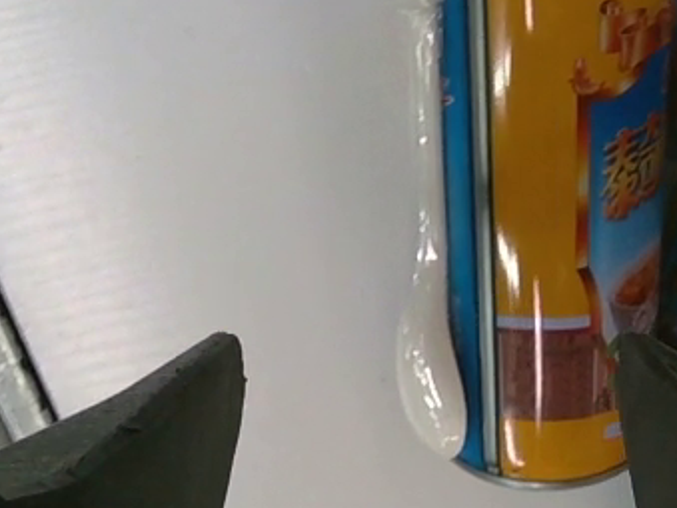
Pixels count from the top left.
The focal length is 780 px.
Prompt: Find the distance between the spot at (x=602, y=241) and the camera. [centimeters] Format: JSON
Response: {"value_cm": 18.1}

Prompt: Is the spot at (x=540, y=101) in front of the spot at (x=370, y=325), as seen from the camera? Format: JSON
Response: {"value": true}

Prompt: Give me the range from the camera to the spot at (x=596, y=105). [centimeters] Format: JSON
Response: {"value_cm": 17.0}

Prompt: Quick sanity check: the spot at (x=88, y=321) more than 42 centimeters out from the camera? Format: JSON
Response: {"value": false}

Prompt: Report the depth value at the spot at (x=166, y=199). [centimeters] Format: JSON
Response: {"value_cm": 23.4}

